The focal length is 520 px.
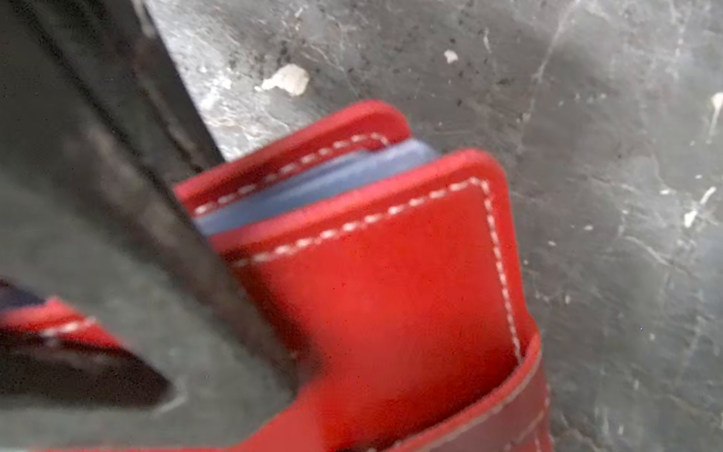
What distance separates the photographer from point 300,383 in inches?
3.28

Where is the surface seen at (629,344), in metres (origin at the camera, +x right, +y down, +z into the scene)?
(0.064, 0.027, 0.117)

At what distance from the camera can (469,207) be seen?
0.226ft

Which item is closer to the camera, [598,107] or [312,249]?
[312,249]

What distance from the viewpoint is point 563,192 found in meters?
0.12

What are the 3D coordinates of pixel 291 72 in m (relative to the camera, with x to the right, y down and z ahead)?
(-0.018, -0.040, 0.146)

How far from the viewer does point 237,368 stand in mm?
71

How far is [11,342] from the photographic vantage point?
7.2cm

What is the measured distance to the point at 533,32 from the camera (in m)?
0.12

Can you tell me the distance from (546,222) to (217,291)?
0.08m

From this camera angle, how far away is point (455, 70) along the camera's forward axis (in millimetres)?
130

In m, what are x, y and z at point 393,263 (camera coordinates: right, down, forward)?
(0.005, 0.005, 0.073)

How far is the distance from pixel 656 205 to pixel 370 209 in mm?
82

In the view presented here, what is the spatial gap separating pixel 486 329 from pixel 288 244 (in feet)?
0.11

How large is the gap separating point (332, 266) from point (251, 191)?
1.5 centimetres

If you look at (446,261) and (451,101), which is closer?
(446,261)

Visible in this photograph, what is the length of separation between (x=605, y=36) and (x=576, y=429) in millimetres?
90

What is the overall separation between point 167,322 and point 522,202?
87mm

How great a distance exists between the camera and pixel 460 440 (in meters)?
0.09

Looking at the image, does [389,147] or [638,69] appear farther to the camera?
[638,69]

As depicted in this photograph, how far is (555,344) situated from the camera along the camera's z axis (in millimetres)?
123
